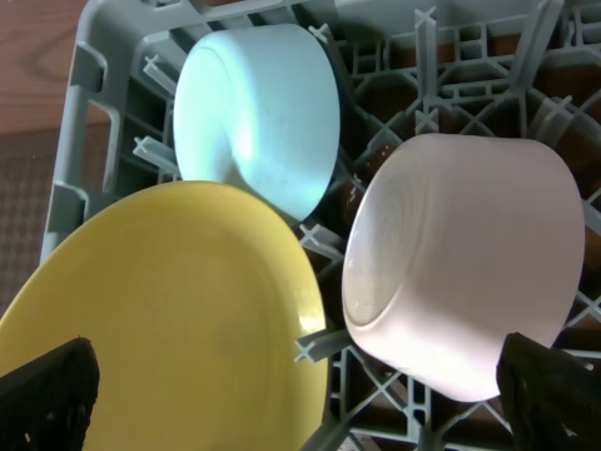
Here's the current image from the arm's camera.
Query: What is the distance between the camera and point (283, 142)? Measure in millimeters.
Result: 190
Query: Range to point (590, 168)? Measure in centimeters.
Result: 23.2
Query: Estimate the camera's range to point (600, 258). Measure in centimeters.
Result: 22.3
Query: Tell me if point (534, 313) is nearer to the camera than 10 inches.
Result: yes
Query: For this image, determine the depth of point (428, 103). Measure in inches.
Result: 10.1
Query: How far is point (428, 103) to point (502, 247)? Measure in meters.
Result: 0.148
